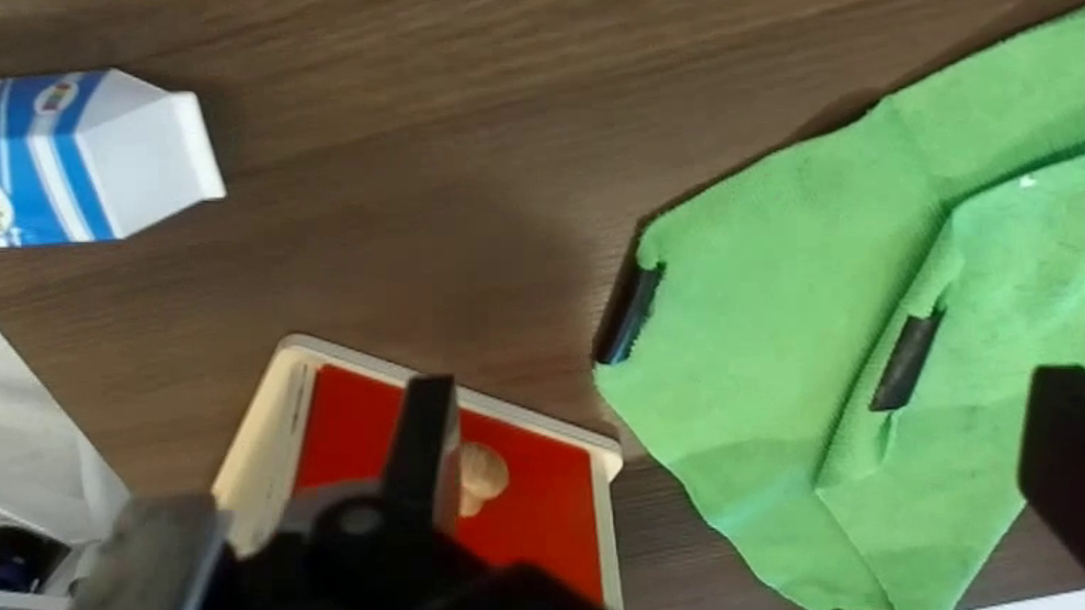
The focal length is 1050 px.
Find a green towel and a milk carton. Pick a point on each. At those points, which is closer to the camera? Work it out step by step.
Green towel: pixel (1015, 205), depth ≈ 36.8 cm
Milk carton: pixel (27, 160), depth ≈ 31.0 cm
Depths: 31.0 < 36.8
Closer to the camera: milk carton
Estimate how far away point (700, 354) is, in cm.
41.3
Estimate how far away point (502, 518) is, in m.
0.376
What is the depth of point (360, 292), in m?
0.396
